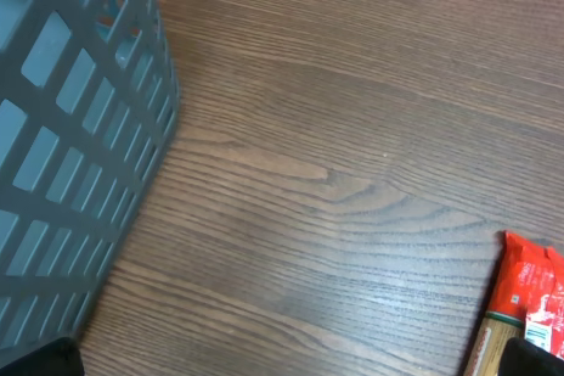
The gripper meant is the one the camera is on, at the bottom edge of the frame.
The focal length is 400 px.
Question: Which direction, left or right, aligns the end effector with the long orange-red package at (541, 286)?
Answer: right

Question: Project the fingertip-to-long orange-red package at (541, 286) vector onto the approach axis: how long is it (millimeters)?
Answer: 157

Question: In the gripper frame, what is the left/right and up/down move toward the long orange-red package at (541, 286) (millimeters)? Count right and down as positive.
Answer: 181, 91

